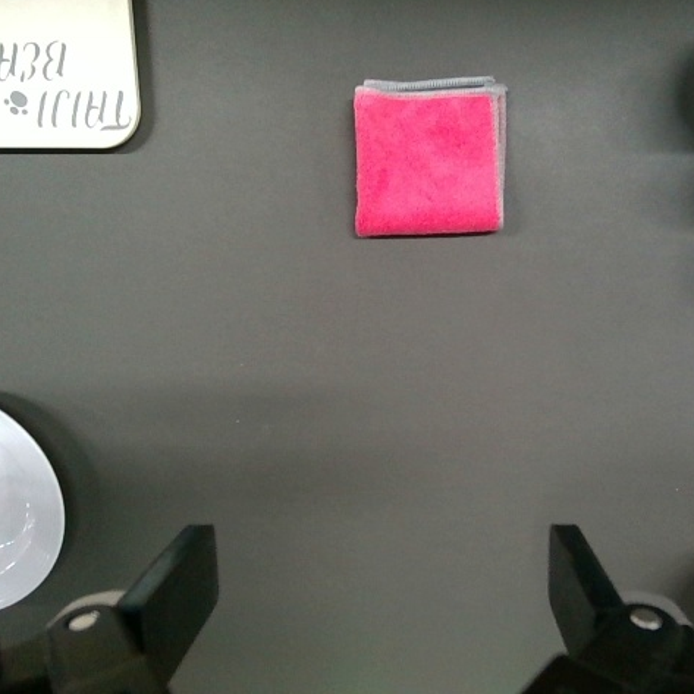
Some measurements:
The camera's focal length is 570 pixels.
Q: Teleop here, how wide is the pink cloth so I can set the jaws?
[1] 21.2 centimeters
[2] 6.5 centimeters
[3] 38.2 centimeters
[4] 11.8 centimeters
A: 4
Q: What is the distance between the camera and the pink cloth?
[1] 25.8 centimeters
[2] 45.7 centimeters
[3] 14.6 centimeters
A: 2
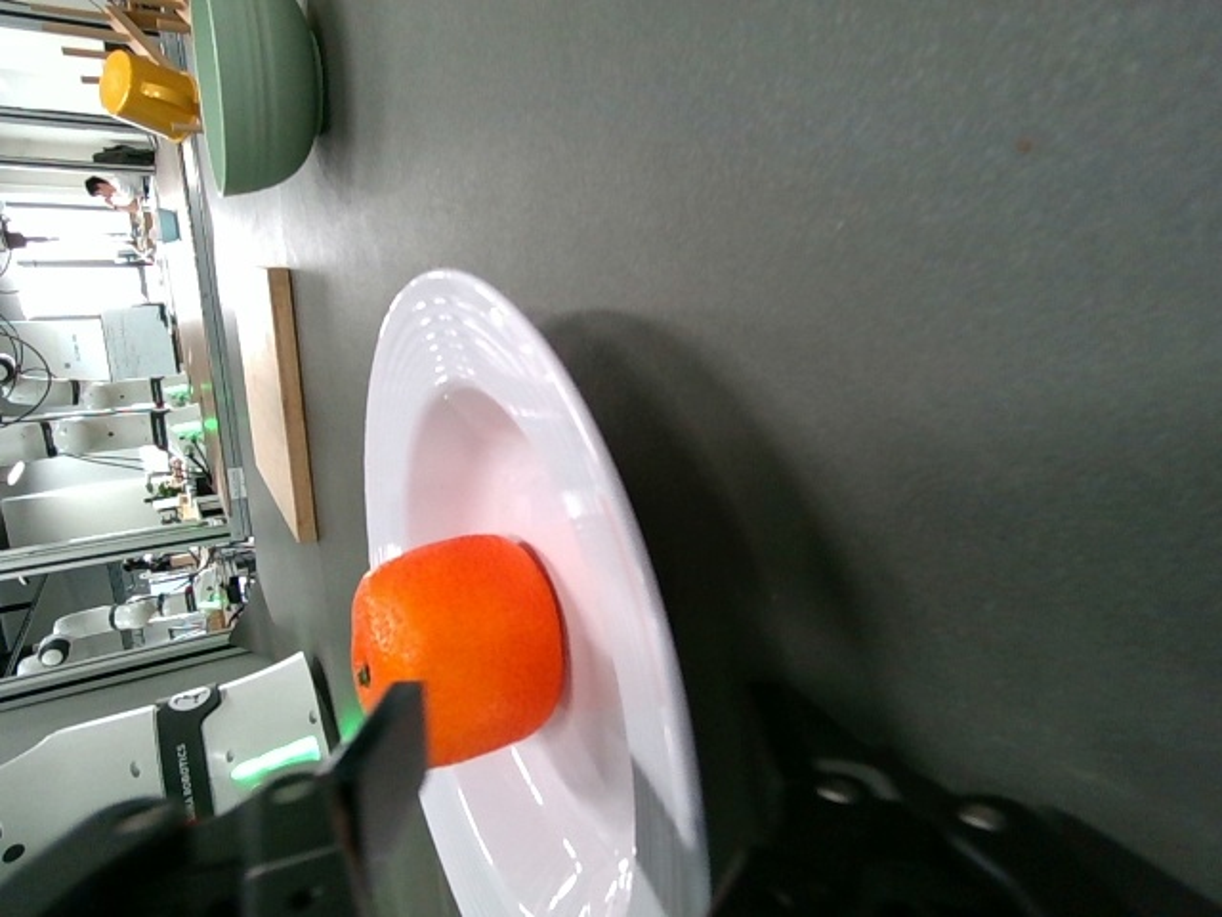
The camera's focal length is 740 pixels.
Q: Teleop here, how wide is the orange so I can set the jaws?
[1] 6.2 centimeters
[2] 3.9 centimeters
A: 1
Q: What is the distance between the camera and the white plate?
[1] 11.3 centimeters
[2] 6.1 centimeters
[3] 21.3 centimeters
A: 3
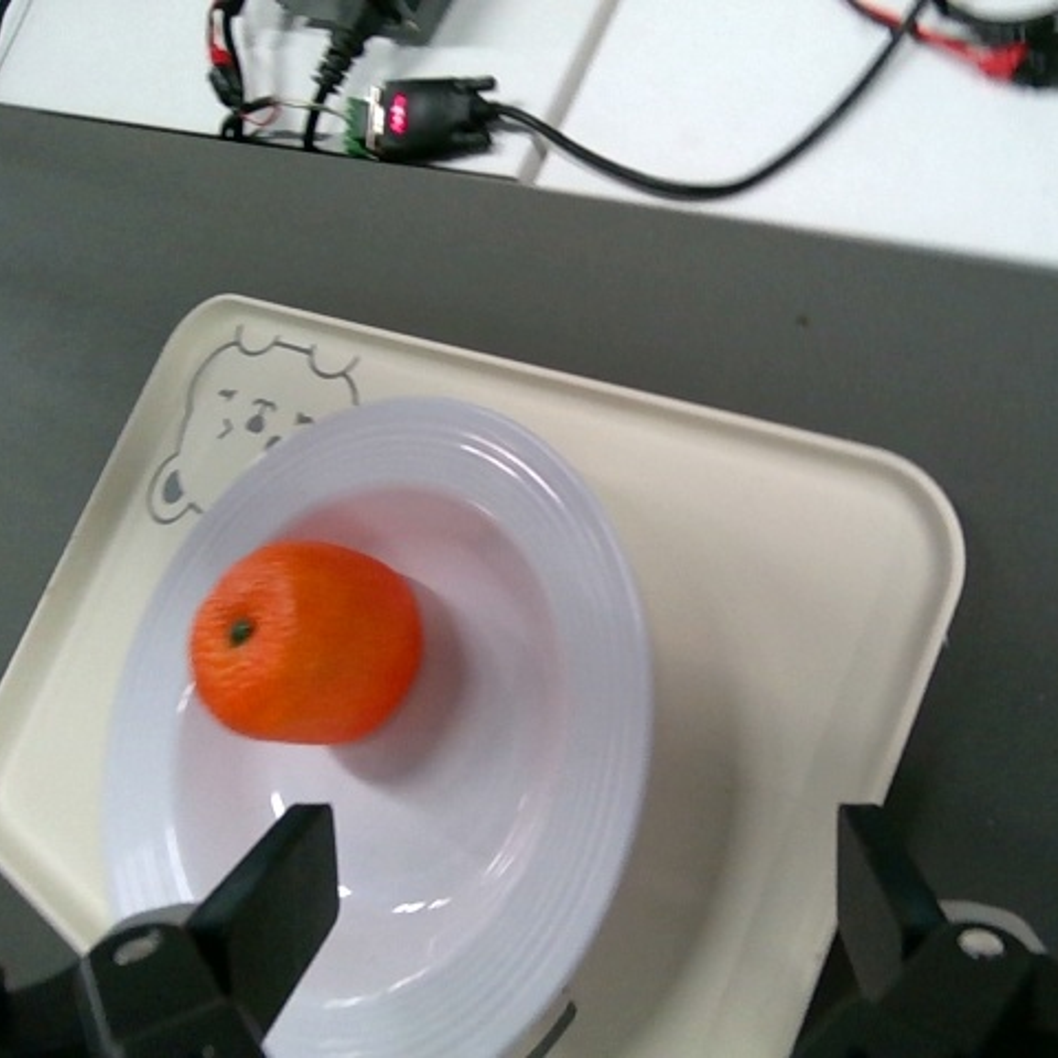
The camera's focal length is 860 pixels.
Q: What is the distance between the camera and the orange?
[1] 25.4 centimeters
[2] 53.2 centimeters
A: 1
